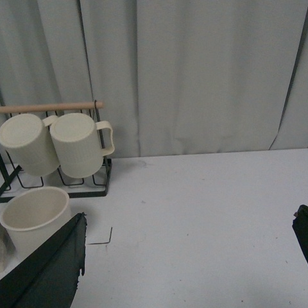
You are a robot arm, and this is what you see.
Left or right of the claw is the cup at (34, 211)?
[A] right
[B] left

B

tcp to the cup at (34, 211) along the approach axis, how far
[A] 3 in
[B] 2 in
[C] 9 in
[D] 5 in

C

